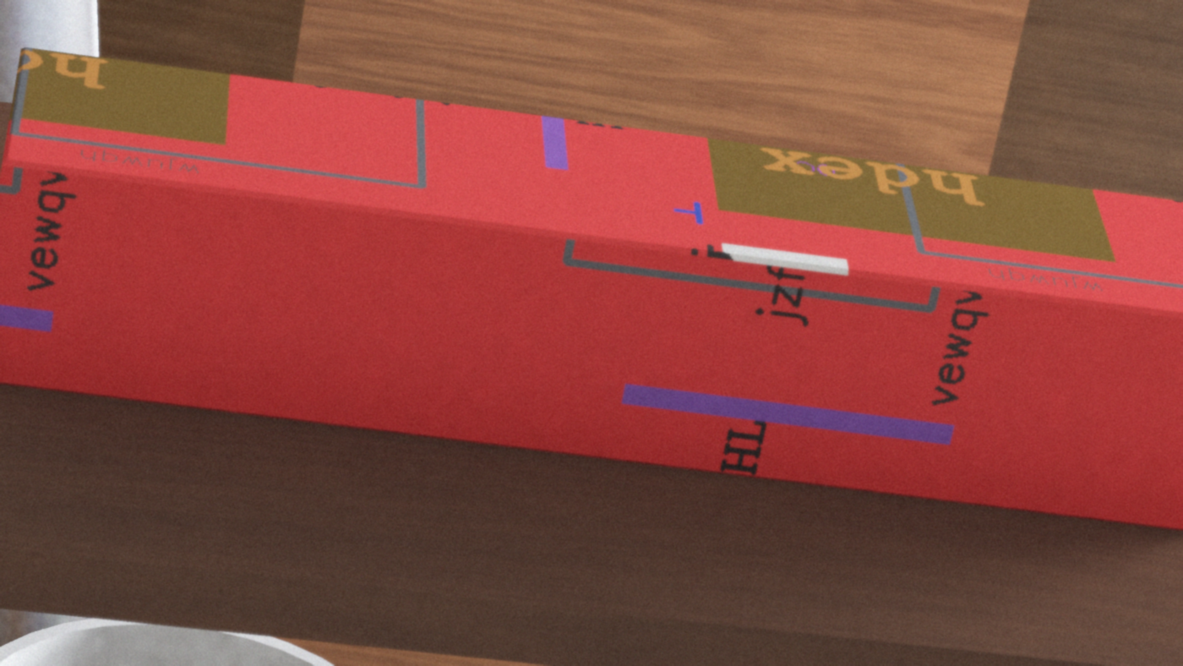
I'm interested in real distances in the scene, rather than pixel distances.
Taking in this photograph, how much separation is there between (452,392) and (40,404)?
2.64 inches

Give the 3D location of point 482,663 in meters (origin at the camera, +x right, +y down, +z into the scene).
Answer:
(-0.064, 0.194, 2.549)

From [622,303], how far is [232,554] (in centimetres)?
7.9

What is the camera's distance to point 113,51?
397.4cm

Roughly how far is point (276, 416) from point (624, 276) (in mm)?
62

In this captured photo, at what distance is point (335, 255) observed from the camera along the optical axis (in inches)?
27.61

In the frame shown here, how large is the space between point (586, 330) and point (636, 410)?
0.02 m

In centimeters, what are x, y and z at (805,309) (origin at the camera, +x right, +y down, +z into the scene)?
(3.5, -0.4, 71.0)

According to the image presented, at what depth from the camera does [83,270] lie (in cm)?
70.1

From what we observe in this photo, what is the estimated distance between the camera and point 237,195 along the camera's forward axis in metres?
0.69

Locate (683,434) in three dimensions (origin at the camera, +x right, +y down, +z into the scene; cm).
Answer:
(1.5, 1.7, 72.0)

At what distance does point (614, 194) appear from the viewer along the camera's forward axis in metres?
0.72

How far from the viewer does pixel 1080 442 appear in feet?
2.38

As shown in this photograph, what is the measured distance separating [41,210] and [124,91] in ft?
0.11

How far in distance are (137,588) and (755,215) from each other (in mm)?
123

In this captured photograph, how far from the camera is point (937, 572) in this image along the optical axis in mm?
709

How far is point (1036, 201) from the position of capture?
0.74 meters

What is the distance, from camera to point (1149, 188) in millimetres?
4092

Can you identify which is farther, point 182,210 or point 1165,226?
point 1165,226

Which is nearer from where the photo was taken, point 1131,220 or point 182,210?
point 182,210
